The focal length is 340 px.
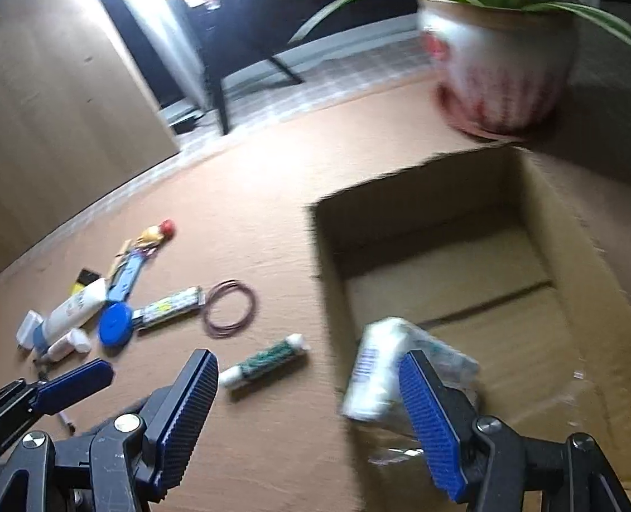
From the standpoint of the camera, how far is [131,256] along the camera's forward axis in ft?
1.223

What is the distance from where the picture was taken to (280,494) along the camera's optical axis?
19.5cm

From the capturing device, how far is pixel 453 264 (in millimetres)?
245

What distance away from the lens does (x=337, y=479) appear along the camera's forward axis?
192 millimetres

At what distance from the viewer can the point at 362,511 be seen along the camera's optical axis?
125 millimetres

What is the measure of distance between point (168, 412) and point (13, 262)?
76.7cm

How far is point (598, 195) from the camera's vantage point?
0.237 metres

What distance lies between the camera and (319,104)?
1.439 ft

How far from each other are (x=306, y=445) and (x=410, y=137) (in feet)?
1.022

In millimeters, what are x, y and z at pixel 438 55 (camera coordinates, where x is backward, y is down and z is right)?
(-261, -184, 113)

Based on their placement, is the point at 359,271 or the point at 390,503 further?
the point at 359,271

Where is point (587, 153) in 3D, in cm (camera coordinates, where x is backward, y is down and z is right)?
(-26.4, -10.9, 28.4)

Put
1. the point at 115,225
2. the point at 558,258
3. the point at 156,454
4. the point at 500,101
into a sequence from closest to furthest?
the point at 156,454 < the point at 558,258 < the point at 500,101 < the point at 115,225

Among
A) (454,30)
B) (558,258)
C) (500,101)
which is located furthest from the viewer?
(500,101)

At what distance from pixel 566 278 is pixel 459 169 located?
0.111 m

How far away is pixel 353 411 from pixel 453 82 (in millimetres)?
298

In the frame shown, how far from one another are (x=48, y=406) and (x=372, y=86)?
490 mm

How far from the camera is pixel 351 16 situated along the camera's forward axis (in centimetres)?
50.6

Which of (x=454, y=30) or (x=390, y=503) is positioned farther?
(x=454, y=30)

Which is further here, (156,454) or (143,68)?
(143,68)

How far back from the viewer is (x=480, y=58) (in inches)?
8.95

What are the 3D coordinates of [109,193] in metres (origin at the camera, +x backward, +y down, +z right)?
(-0.503, -0.109, -0.348)

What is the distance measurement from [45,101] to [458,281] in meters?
0.597
